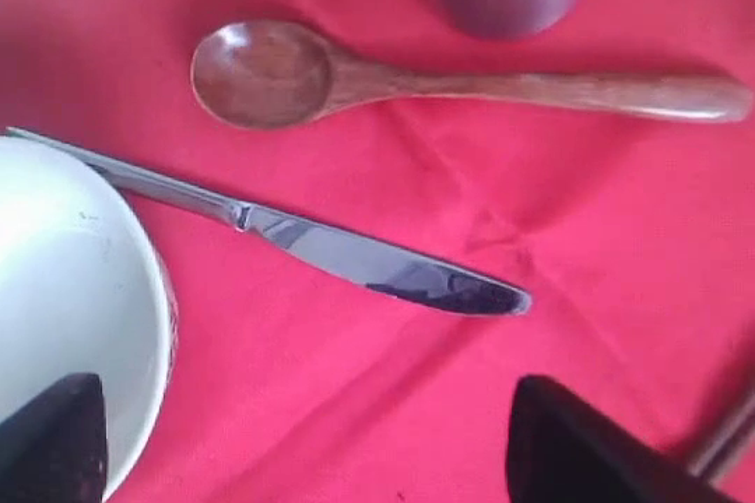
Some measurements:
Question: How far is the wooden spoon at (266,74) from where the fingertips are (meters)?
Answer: 0.157m

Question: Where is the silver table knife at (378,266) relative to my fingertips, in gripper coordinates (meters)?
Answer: right: 0.027m / down: 0.021m / forward: 0.114m

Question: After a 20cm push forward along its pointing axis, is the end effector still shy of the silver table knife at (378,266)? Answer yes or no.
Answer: no

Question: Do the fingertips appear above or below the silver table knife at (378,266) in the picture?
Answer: below

